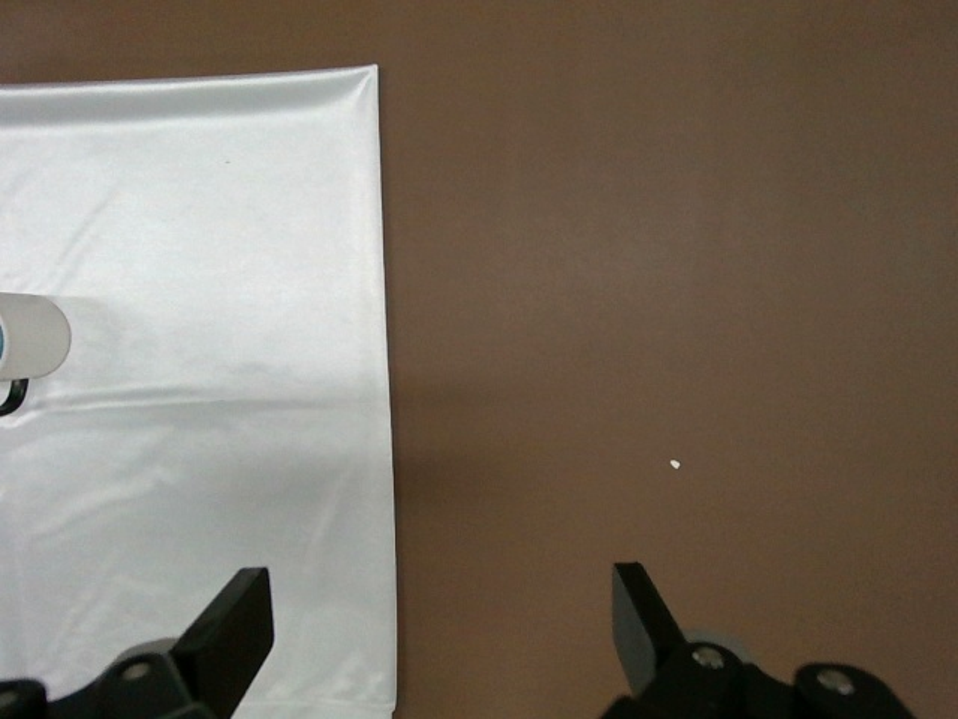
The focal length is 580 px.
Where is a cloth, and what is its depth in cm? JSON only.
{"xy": [198, 217], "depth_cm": 59.4}
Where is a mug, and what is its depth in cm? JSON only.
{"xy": [35, 328], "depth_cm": 56.4}
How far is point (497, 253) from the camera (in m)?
0.587
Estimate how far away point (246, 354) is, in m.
0.605
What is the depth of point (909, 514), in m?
0.591
